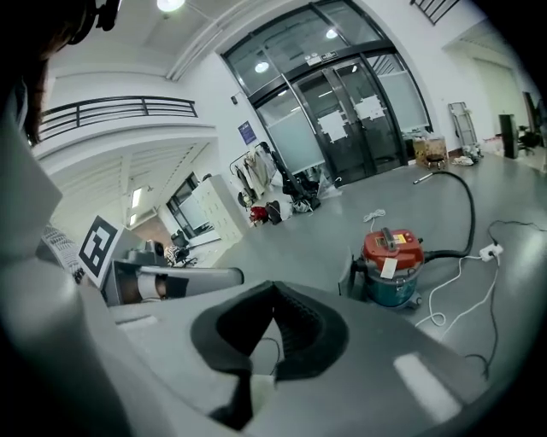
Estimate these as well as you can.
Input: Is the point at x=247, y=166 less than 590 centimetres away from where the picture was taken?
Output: Yes
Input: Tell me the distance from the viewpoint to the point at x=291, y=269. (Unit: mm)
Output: 1237 millimetres from the camera.
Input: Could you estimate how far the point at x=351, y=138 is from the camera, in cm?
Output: That's 221.3 centimetres.
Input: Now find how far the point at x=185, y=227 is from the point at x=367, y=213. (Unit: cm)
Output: Best guess: 684.7 centimetres.
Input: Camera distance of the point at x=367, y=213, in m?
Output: 1.389 metres or so.
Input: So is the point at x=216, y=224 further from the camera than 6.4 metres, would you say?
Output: No
